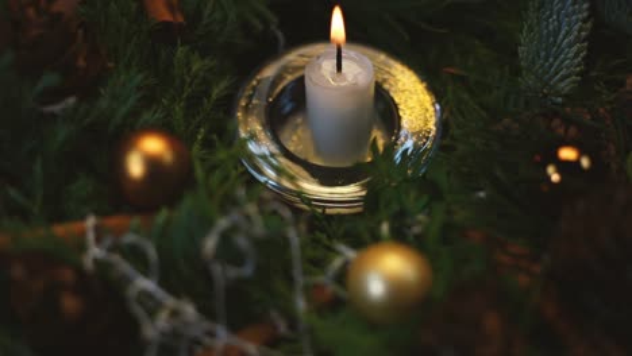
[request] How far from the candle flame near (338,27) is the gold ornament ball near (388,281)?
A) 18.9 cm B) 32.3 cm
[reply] A)
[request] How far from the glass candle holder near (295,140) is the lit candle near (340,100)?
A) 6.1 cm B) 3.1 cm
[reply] A)
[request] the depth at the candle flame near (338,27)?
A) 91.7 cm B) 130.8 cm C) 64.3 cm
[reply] C)
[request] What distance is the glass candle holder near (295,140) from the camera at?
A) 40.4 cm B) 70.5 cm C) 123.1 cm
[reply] B)
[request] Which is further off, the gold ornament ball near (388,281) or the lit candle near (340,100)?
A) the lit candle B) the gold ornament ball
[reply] A)
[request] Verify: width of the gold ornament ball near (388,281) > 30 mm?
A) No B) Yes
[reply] B)
